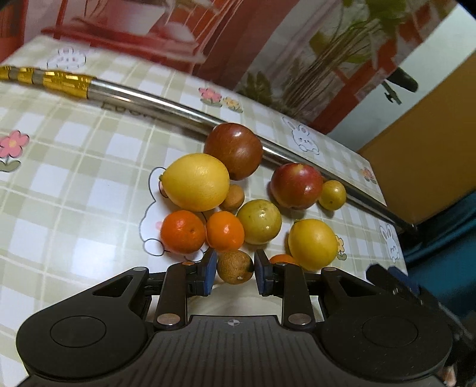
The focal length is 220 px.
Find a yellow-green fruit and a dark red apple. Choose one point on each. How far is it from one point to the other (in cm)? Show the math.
Yellow-green fruit: pixel (259, 222), depth ≈ 19.7 cm
Dark red apple: pixel (233, 155), depth ≈ 20.9 cm
Difference across the image ≈ 6.7 cm
Depth difference = 20.9 - 19.7 = 1.2 cm
Distance = √(difference across the image² + depth difference²) = √(6.7² + 1.2²) = 6.8 cm
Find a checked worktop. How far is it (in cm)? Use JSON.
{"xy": [74, 185], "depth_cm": 15.9}
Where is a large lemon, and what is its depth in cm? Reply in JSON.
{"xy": [196, 182], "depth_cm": 17.6}
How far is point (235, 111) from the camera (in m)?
0.334
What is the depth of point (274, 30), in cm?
39.7
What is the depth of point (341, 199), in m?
0.294
